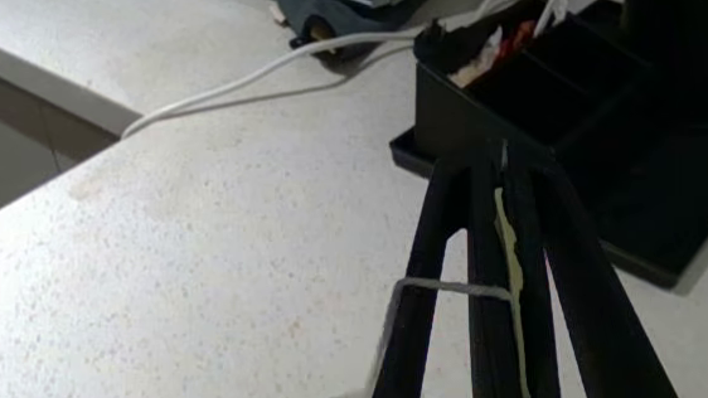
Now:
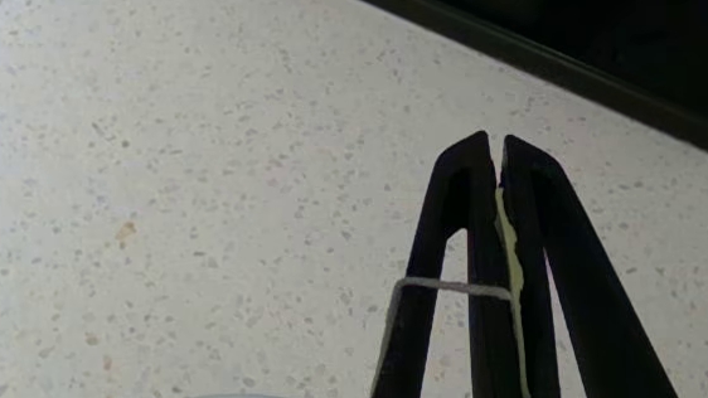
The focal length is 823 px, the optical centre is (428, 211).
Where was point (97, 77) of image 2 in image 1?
[271, 233]
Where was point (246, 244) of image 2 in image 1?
[364, 337]
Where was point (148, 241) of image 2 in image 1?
[307, 333]
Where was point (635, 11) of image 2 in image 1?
[618, 193]
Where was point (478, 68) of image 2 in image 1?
hidden
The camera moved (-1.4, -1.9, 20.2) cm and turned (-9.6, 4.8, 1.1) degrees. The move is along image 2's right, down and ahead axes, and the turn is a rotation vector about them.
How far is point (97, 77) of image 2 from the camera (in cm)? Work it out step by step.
Same point in image 1: (271, 233)
Lens distortion: small
With the camera's turn undone = (271, 233) rotated by (9.6, -4.8, -1.1) degrees = (195, 97)
Disparity in x = 195 - 97 = 98 px
Pixels from centre = 195 - 428 = -233 px
Depth = (focal length × move right - pixels from centre × move ahead) / disparity = (823 × (-1.4) - (-233) × 20.2) / 98 = (-1152.2 - (-4706.6)) / 98 = 3554.4 / 98 = 36.3 cm
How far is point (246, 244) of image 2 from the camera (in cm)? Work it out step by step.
Same point in image 1: (364, 337)
Lens distortion: small
With the camera's turn undone = (364, 337) rotated by (9.6, -4.8, -1.1) degrees = (296, 200)
Disparity in x = 296 - 246 = 50 px
Pixels from centre = 296 - 428 = -132 px
Depth = (focal length × move right - pixels from centre × move ahead) / disparity = (823 × (-1.4) - (-132) × 20.2) / 50 = (-1152.2 - (-2666.4)) / 50 = 1514.2 / 50 = 30.3 cm
